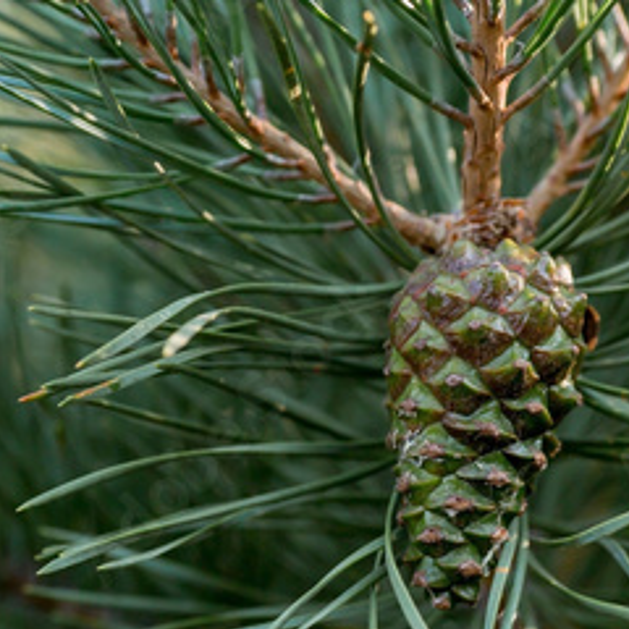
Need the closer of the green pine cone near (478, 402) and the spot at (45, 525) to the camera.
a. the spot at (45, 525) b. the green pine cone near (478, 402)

b

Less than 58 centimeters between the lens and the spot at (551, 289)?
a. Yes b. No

a

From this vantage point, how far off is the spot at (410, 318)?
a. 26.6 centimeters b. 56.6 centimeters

a

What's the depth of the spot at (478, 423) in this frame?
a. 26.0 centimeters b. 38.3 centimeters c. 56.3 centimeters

a

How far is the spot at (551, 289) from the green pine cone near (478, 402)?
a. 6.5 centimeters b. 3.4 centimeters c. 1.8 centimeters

c

